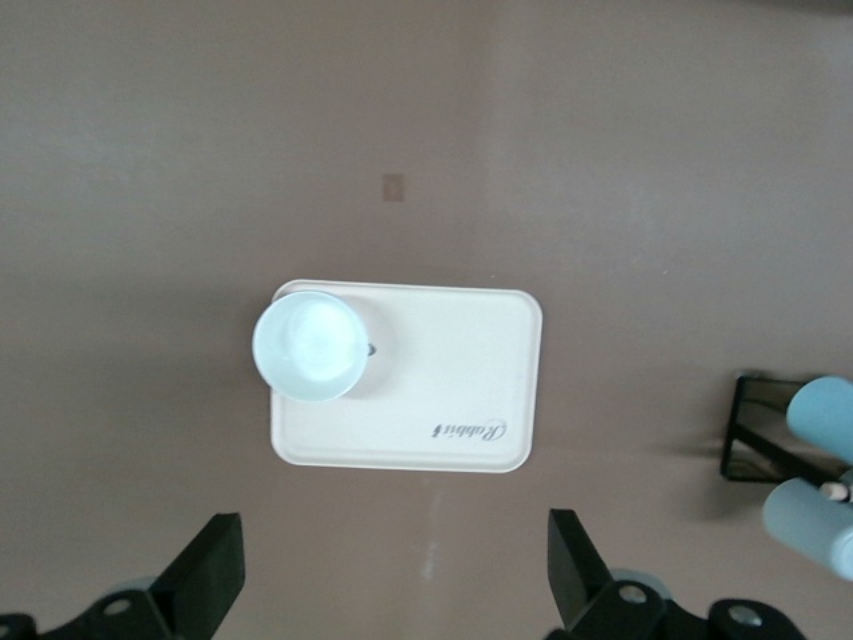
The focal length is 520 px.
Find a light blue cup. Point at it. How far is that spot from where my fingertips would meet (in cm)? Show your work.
Where the fingertips would meet: at (398, 521), depth ≈ 16.4 cm
Light blue cup: at (312, 347), depth ≈ 58.0 cm
Ahead = object depth − fingertip depth = 58.0 − 16.4 = 41.6 cm
Right of the fingertips ≈ -12.2 cm
Down from the fingertips ≈ -3.8 cm
Distance = √(ahead² + right² + down²) = √(41.6² + (-12.2)² + (-3.8)²) = 43.5 cm
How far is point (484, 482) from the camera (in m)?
0.631
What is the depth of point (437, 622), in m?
0.660
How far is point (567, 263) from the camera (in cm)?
59.1
